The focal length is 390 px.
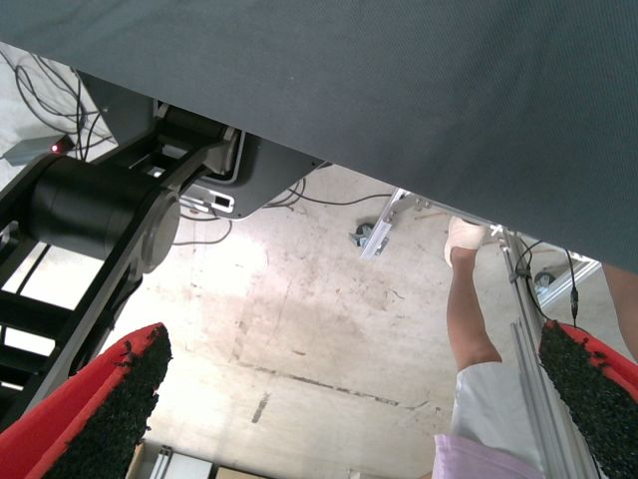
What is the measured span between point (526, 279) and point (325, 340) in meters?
1.132

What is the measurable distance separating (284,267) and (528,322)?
959 mm

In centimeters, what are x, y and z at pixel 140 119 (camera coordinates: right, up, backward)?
(-39.5, 27.8, -83.2)

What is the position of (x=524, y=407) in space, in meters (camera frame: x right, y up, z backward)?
(0.440, -0.347, -0.820)

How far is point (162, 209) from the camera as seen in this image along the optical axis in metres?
0.494

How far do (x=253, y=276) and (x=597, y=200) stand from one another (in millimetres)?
1549

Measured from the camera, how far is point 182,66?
0.637ft

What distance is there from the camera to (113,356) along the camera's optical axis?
7.8 cm

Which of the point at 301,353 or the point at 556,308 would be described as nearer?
the point at 556,308

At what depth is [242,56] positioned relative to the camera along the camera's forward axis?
187 mm

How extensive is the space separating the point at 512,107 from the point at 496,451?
0.800m

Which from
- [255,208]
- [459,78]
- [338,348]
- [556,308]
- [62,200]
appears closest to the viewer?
[459,78]

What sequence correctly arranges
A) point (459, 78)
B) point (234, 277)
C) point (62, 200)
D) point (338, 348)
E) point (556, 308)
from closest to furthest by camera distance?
1. point (459, 78)
2. point (62, 200)
3. point (556, 308)
4. point (234, 277)
5. point (338, 348)

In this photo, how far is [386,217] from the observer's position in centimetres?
128.9

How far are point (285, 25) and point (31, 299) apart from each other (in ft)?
1.231

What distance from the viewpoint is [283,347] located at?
2059 mm

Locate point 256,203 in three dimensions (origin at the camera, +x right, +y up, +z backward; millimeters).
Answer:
(-166, 113, -993)

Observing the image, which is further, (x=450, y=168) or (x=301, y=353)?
(x=301, y=353)

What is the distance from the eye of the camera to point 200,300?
6.162 feet

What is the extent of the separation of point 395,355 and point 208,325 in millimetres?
980

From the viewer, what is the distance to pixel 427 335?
1804 millimetres

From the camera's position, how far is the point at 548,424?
77.6 cm

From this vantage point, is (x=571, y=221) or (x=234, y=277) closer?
(x=571, y=221)
